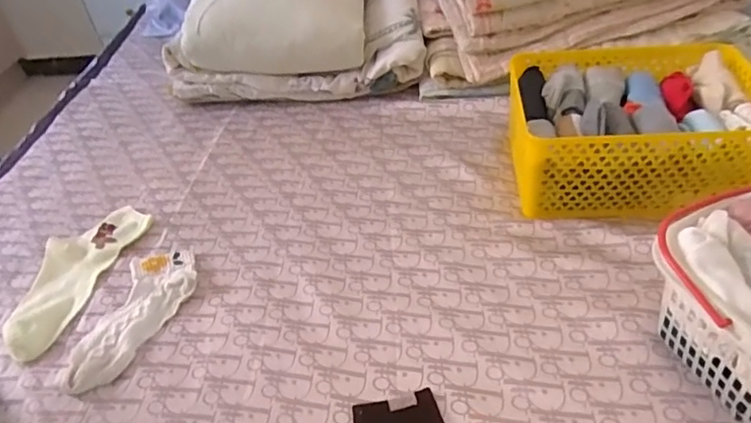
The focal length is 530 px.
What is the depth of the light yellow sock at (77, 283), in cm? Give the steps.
Endpoints: (129, 206), (8, 352)
Real size ≈ 22.4 cm
Size in the image = √((129 − 8)² + (352 − 206)²) = 190 px
Depth = focal length × real size / size in the image = 530 × 22.4 / 190 = 62.5 cm
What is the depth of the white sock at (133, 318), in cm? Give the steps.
Endpoints: (191, 250), (70, 394)
Real size ≈ 20.4 cm
Size in the image = √((191 − 70)² + (394 − 250)²) = 188 px
Depth = focal length × real size / size in the image = 530 × 20.4 / 188 = 57.5 cm
